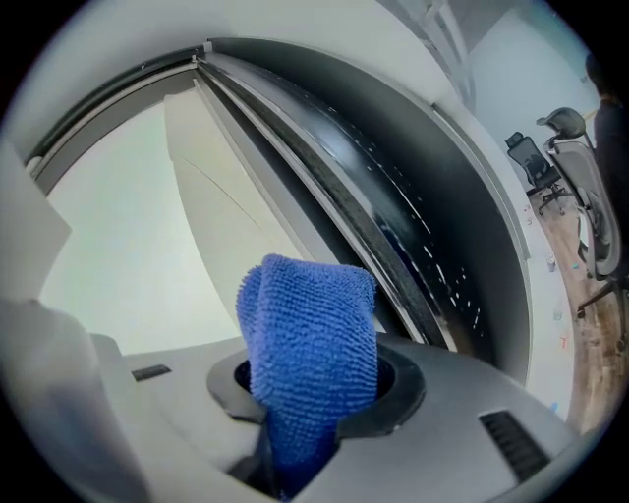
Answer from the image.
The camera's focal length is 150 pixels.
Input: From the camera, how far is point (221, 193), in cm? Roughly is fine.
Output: roughly 14 cm
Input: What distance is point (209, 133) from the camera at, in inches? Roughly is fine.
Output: roughly 6 in
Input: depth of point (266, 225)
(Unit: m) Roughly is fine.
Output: roughly 0.14 m
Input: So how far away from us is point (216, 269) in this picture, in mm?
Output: roughly 121 mm
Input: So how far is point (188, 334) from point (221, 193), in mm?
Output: roughly 144 mm
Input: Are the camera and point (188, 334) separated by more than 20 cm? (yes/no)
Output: no
